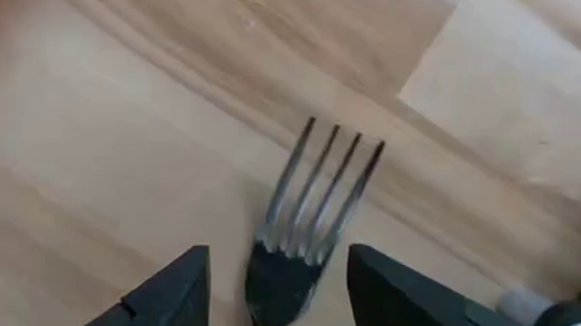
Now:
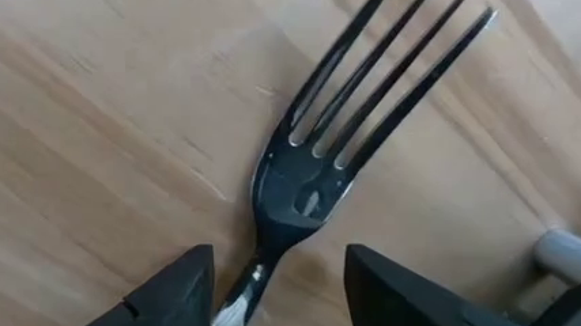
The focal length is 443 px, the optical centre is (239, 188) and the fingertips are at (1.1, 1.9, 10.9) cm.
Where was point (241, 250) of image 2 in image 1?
out of view
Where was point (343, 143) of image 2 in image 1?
[308, 241]
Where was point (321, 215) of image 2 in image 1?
[302, 301]
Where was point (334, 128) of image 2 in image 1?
[298, 231]
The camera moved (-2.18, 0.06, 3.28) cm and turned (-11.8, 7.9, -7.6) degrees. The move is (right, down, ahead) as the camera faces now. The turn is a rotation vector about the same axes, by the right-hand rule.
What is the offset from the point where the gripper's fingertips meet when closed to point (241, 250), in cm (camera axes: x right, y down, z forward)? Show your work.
Same point in image 1: out of view, so can't triangulate
Depth by eye ≈ 10.6 cm
Right of the camera = (x − centre x) × depth ÷ focal length = (241 − 239) × 10.6 ÷ 443 = 0.0 cm
Down from the camera = (y − centre y) × depth ÷ focal length = (250 − 188) × 10.6 ÷ 443 = 1.5 cm
Offset = (right, down, depth) − fingertips = (0.0, 1.5, 10.6) − (1.1, 1.9, 10.9) = (-1.1, -0.4, -0.3) cm
Between the fingers? yes
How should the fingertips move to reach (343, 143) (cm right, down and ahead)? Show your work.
Same point in image 1: (308, 241)
Lens distortion: small
With the camera's turn undone = (308, 241) rotated by (11.8, -7.9, 7.6) degrees = (245, 154)
Disparity in x = 245 − 343 = -98 px
Pixels from centre = 245 − 239 = 6 px
Depth = (focal length × move right − pixels from centre × move ahead) ÷ disparity = (443 × (-2.18) − 6 × 3.28) ÷ (-98) = (-965.74 − 19.68) ÷ (-98) = -985.42 ÷ (-98) = 10.1 cm
Right of the camera = (x − centre x) × depth ÷ focal length = (343 − 239) × 10.1 ÷ 443 = 2.4 cm
Down from the camera = (y − centre y) × depth ÷ focal length = (143 − 188) × 10.1 ÷ 443 = -1.0 cm
Offset = (right, down, depth) − fingertips = (2.4, -1.0, 10.1) − (1.1, 1.9, 10.9) = (1.3, -2.9, -0.8) cm
Between the fingers? no
